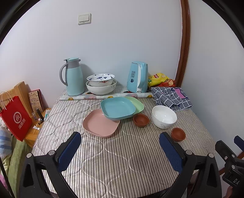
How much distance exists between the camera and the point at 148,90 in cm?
64.9

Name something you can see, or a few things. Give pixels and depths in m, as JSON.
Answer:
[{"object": "pink square plate", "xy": [100, 124], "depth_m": 0.385}, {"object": "blue square plastic plate", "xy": [117, 109], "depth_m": 0.423}]

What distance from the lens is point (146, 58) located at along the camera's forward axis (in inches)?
24.76

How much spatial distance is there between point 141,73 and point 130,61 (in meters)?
0.207

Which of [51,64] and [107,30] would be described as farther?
[51,64]

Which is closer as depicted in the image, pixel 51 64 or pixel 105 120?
pixel 105 120

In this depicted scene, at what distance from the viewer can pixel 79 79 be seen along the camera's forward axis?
0.531 m

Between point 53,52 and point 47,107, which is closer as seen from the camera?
point 53,52

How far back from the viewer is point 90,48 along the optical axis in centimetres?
53.1

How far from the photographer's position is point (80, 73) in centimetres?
52.4

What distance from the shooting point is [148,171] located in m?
0.235

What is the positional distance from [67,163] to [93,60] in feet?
2.144

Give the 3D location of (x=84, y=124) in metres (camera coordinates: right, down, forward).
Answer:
(-0.148, 0.075, 0.356)

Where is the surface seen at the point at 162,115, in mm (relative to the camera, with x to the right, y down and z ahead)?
(203, 45, 420)

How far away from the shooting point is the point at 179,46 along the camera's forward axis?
57.5cm

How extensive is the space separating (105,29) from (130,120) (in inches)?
23.70

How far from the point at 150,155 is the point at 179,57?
81.9 cm

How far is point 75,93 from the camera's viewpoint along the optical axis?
546 millimetres
